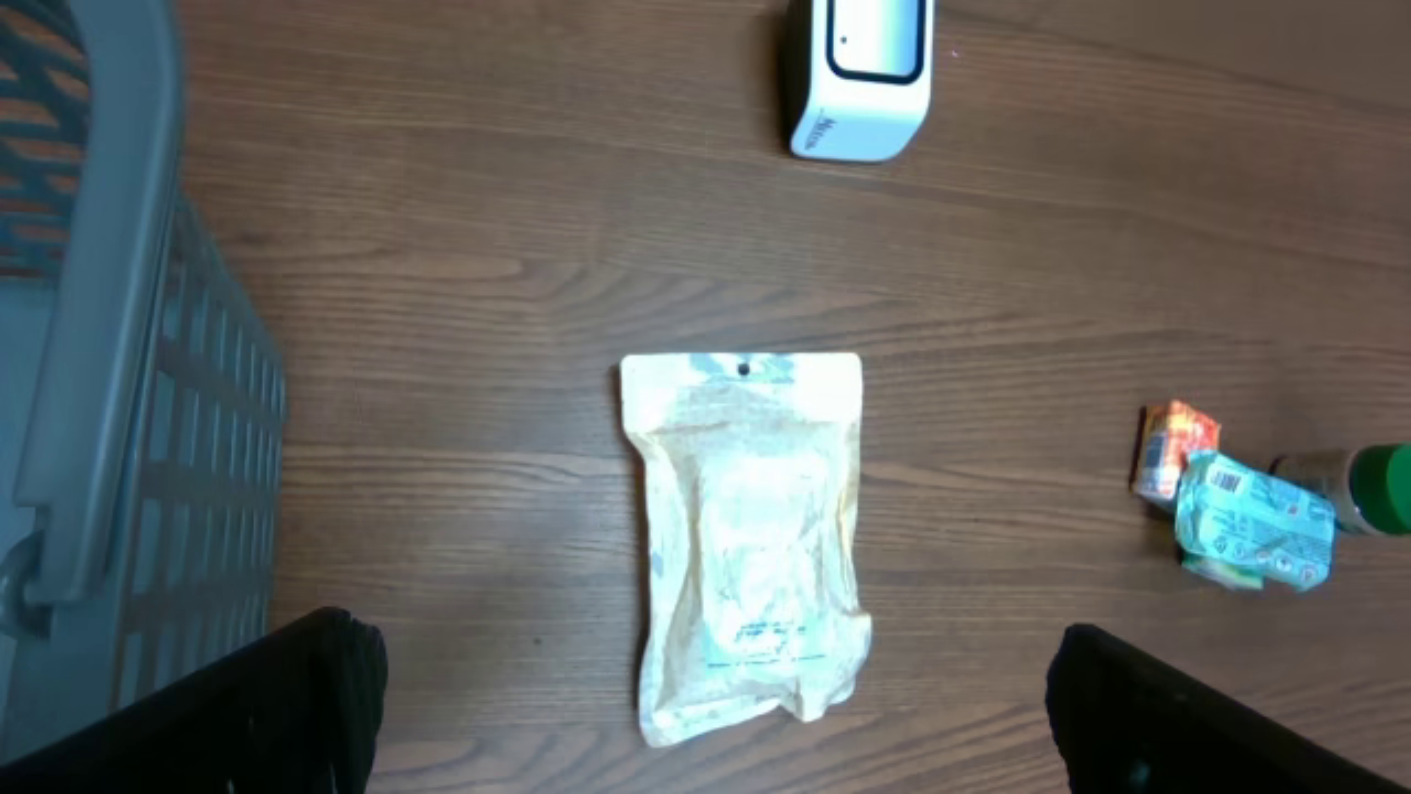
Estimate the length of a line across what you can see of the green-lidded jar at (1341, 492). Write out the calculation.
Real span ≈ 5.8 cm
Edges: (1341, 451), (1341, 528)
Span in the image = 528 - 451 = 77 px
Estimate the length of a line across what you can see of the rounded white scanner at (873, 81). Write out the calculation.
Real span ≈ 10.0 cm
Edges: (783, 81), (931, 81)
Span in the image = 931 - 783 = 148 px
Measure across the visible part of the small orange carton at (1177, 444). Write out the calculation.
Real span ≈ 8.2 cm
Edges: (1167, 508), (1185, 404)
Span in the image = √((1185 - 1167)² + (508 - 404)²) = 106 px
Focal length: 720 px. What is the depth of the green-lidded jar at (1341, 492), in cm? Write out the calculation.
Distance from the camera = focal length × real span / span in the image = 720 × 5.8 / 77 = 54.2 cm
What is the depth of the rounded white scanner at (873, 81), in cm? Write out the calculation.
Distance from the camera = focal length × real span / span in the image = 720 × 10.0 / 148 = 48.6 cm
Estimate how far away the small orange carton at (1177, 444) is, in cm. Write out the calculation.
Distance from the camera = focal length × real span / span in the image = 720 × 8.2 / 106 = 55.7 cm
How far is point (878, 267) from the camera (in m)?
0.525
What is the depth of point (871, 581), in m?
0.480
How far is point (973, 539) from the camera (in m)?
0.506
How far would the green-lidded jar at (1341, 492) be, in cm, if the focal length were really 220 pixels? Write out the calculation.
Distance from the camera = focal length × real span / span in the image = 220 × 5.8 / 77 = 16.6 cm
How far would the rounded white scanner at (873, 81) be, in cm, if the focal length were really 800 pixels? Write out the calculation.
Distance from the camera = focal length × real span / span in the image = 800 × 10.0 / 148 = 54.1 cm
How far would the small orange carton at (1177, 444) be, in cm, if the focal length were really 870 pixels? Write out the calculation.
Distance from the camera = focal length × real span / span in the image = 870 × 8.2 / 106 = 67.3 cm
